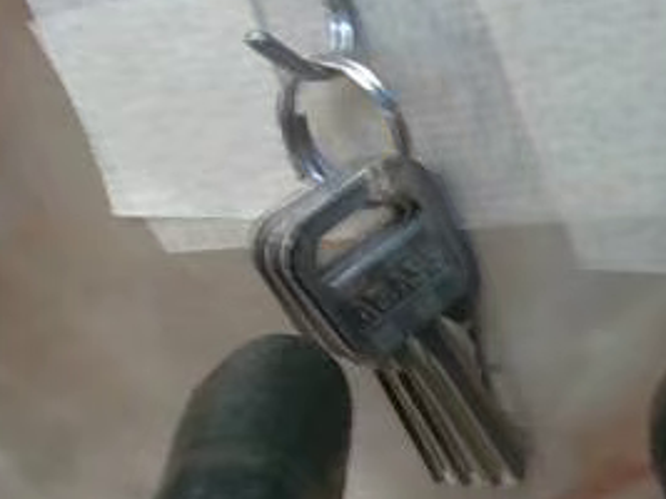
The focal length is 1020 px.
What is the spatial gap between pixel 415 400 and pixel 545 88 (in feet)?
0.150

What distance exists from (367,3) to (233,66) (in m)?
0.021

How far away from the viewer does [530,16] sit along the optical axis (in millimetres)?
101

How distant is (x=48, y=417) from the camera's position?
0.184 metres

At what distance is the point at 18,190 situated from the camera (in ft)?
0.508

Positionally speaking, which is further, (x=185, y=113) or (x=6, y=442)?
(x=6, y=442)

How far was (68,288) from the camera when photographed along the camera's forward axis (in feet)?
0.529

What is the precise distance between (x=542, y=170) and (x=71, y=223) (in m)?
0.076

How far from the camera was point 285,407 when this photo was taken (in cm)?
9.7

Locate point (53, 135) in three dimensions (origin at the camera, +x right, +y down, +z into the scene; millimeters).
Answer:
(-38, -15, 145)

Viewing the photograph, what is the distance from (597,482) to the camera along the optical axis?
0.127m

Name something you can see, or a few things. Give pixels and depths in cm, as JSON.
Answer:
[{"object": "keys", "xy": [382, 303], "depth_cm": 11.4}]

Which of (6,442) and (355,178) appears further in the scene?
(6,442)

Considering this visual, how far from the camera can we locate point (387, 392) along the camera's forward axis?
0.432 ft

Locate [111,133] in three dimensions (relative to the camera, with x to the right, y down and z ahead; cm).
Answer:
(-2.9, -1.5, 13.9)

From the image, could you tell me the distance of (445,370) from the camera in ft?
0.403
